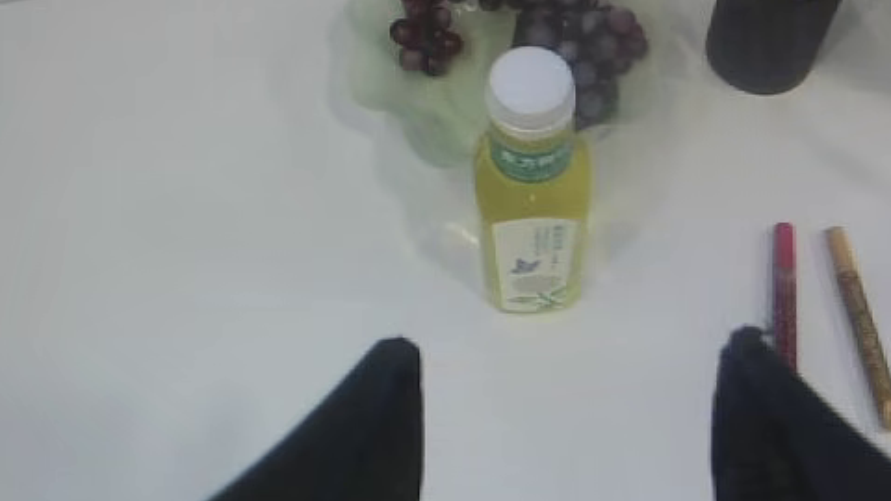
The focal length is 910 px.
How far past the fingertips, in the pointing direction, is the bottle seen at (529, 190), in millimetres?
308 millimetres.
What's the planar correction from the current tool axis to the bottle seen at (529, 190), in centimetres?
Move 1.5 centimetres to the left and 10.1 centimetres down.
